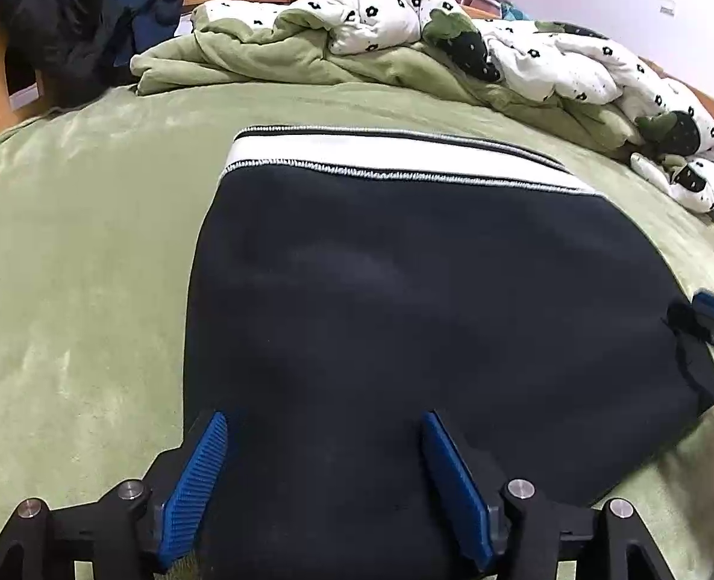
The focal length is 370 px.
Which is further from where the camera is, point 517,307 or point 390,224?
point 390,224

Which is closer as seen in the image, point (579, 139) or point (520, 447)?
point (520, 447)

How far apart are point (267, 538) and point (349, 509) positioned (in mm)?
24

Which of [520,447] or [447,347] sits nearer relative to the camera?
[520,447]

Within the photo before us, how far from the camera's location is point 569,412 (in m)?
0.13

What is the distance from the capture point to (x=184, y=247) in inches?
8.69

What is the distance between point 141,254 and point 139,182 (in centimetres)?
12.4

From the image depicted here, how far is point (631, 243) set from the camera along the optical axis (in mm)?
223

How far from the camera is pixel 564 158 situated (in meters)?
0.54

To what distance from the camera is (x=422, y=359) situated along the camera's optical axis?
0.453ft

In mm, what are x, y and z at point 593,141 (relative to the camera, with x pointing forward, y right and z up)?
(690, 558, 356)

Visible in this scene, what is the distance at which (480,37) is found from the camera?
25.11 inches

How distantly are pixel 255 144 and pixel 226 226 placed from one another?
7.9cm

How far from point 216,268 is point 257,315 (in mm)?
42

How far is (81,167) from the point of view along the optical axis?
319mm

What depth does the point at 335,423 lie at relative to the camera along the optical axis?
109 millimetres

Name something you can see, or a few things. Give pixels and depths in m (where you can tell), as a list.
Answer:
- crumpled white quilt (542,54): 0.577 m
- green blanket (30,355): 0.139 m
- black jacket (48,18)
- folded pants (428,337): 0.147 m

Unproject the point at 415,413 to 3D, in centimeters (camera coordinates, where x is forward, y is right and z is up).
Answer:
(11.9, 2.0, -4.1)
